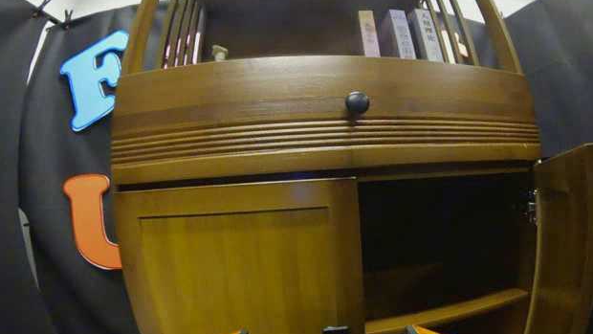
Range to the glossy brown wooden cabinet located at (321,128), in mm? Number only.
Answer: 295
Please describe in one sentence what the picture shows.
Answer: The picture shows a brown wooden cabinet with a drawer, lower doors and books on an upper shelf, standing beside dark fabric that bears a blue letter F and an orange letter U.
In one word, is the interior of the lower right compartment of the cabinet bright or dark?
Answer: Dark
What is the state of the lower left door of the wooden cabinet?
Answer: It is shut
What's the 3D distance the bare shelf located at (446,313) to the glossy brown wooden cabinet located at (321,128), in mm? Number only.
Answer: 300
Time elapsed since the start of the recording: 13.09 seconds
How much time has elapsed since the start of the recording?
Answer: 13.09 seconds
